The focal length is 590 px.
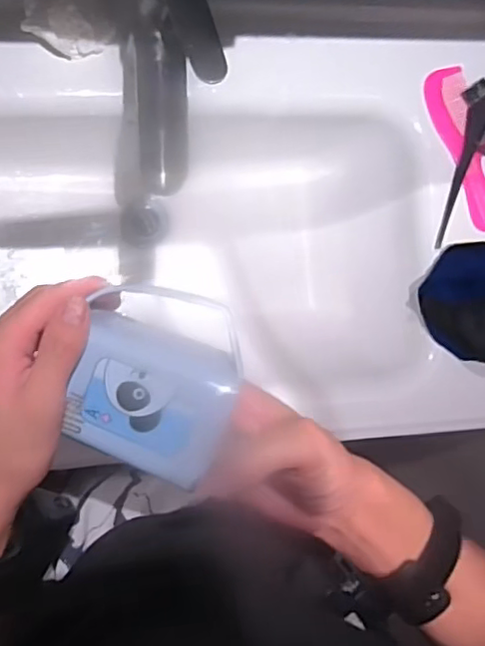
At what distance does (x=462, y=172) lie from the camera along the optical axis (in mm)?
652

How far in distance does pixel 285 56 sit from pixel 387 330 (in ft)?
1.103

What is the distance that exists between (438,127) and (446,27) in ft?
0.404

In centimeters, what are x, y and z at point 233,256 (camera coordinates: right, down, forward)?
(-1.4, -8.4, 74.0)

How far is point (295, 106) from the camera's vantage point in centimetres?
68.5

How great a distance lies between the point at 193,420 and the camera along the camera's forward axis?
0.320 m

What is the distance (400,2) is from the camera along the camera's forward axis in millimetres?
674

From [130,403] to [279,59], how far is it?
1.623ft

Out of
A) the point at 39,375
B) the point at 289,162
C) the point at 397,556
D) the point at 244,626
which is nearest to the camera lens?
the point at 39,375

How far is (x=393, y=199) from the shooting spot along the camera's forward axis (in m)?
0.689

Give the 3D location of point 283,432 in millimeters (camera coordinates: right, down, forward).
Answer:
(20, 53, 298)

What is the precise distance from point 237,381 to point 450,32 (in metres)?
0.556

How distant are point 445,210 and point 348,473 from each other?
1.394 feet

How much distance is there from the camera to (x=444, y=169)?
657mm

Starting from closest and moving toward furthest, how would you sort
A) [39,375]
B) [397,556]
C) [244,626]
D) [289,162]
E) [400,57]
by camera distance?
1. [39,375]
2. [397,556]
3. [244,626]
4. [400,57]
5. [289,162]

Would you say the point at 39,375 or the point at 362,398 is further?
the point at 362,398

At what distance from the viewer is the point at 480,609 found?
1.191 feet

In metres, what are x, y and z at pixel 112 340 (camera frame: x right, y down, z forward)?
(-0.074, 0.009, 0.329)

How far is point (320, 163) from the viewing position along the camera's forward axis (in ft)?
2.310

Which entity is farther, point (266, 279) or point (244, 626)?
point (266, 279)

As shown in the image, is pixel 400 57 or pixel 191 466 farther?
pixel 400 57

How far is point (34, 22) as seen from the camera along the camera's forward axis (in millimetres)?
509

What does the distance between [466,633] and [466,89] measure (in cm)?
53.7
